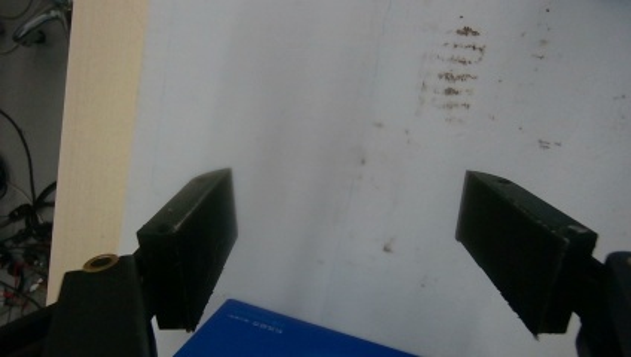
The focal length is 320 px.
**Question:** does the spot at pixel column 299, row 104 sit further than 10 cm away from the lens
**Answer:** yes

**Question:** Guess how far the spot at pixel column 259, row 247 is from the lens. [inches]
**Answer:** 11.3 in

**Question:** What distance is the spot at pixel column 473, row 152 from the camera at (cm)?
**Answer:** 25.2 cm

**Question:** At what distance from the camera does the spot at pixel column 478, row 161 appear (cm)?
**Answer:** 25.2 cm

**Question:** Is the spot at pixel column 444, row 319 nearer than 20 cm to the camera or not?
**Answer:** no

